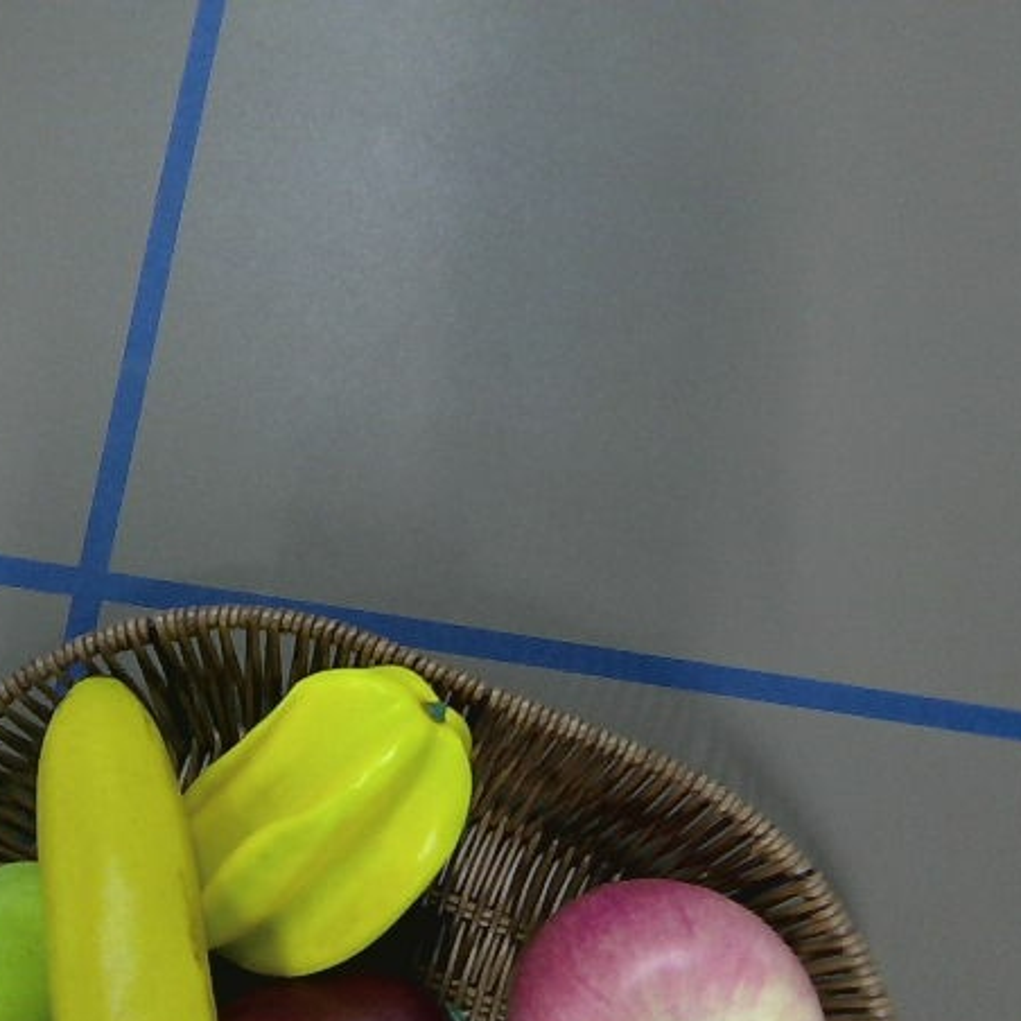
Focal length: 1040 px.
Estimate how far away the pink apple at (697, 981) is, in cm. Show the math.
Real span ≈ 7.7 cm
Opposite edges: (513, 981), (809, 981)
Span in pixels = 809 - 513 = 296 px
Distance = focal length · real span / span in pixels = 1040 · 7.7 / 296 = 27.1 cm
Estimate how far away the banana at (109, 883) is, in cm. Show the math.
Real span ≈ 3.7 cm
Opposite edges: (44, 889), (197, 876)
Span in pixels = √((197 - 44)² + (889 - 876)²) = 154 px
Distance = focal length · real span / span in pixels = 1040 · 3.7 / 154 = 25.0 cm
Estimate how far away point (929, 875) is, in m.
0.35
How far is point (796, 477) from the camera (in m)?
0.37
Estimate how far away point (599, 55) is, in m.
0.39
